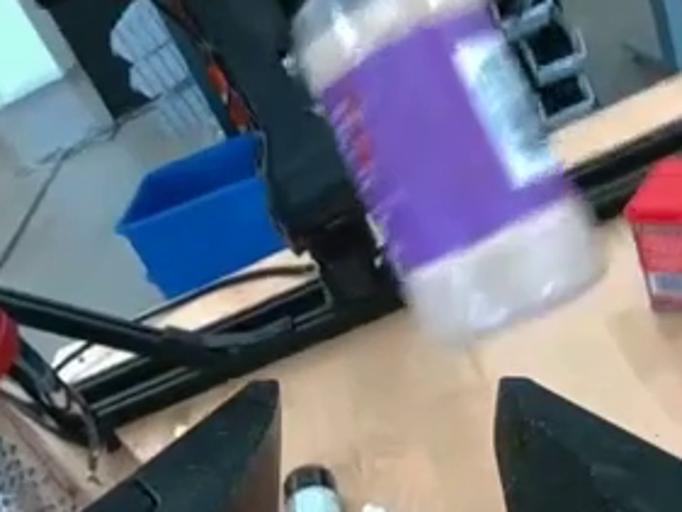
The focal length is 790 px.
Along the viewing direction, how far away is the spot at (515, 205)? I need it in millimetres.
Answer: 174
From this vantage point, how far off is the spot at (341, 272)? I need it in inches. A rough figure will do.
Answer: 25
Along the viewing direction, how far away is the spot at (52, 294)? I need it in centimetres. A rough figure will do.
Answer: 305
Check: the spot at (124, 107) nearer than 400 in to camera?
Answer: Yep
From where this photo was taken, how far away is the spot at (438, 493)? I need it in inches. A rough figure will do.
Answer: 19
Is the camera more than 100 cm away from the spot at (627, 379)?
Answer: Nope
